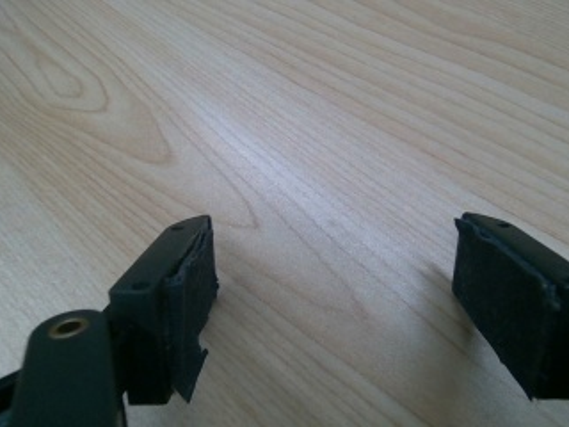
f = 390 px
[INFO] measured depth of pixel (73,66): 0.156m
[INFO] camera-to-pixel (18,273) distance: 0.114m
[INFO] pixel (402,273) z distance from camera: 0.109m
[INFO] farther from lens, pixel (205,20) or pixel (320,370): pixel (205,20)
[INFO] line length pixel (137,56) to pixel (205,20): 0.034m
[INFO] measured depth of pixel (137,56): 0.158m
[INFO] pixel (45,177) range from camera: 0.130m
